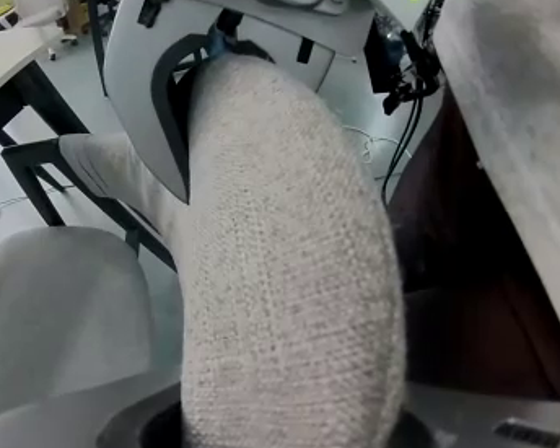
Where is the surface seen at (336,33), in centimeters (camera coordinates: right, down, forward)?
(2.7, -8.7, 9.7)

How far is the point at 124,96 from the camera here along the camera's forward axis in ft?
0.291

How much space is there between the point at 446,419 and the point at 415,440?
0.45 inches

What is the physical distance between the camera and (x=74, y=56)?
158.3 centimetres

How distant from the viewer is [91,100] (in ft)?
4.196

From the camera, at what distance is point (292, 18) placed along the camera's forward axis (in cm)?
8.7

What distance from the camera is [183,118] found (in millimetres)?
111

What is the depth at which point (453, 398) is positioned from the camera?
6.2 centimetres

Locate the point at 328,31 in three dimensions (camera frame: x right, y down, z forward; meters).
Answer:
(0.023, -0.086, 0.095)

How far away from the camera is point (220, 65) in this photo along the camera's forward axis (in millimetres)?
95

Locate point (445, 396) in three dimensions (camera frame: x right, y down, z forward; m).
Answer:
(0.057, 0.057, 0.064)

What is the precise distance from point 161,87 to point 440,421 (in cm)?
15.8

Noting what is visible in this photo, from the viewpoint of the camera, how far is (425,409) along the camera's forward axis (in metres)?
0.060

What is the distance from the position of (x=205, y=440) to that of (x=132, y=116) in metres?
0.130

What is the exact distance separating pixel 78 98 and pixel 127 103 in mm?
1936

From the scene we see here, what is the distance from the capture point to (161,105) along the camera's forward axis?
98 mm
